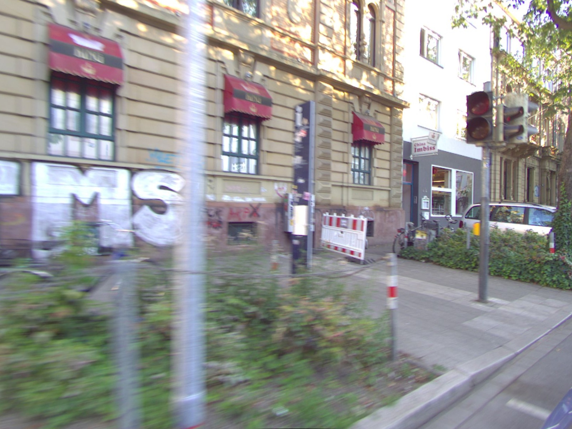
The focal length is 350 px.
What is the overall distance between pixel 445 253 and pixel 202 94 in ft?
26.1

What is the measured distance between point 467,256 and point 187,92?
7.78 metres

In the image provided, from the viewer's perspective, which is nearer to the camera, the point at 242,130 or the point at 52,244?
the point at 52,244

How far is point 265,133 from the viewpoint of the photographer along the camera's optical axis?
373 inches

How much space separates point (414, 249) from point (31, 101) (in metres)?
8.79

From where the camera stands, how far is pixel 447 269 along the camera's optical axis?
7.82m

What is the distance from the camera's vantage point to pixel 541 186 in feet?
78.0

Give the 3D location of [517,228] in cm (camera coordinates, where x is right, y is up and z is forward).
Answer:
(643, -39, 964)

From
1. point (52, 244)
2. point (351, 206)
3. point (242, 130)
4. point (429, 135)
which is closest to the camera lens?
point (52, 244)

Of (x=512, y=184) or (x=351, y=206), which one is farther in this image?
(x=512, y=184)

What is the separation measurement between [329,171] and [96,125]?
20.5 feet

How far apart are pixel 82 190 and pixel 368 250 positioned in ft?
24.2

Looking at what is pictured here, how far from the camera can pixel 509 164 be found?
20.5 metres

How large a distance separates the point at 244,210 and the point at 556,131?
27.2m

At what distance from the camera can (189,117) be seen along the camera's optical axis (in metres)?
2.21

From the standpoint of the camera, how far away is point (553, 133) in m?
25.1

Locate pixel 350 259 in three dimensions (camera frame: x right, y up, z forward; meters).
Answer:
(1.61, -1.06, 8.72)

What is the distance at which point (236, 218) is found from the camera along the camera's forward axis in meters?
8.92

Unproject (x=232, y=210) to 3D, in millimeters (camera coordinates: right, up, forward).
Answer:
(-1312, 106, 8837)

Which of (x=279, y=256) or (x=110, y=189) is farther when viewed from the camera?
(x=110, y=189)

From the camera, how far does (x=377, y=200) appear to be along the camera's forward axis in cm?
1247

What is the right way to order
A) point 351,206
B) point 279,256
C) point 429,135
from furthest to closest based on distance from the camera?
point 429,135 > point 351,206 > point 279,256

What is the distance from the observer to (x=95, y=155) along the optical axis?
7.18 metres
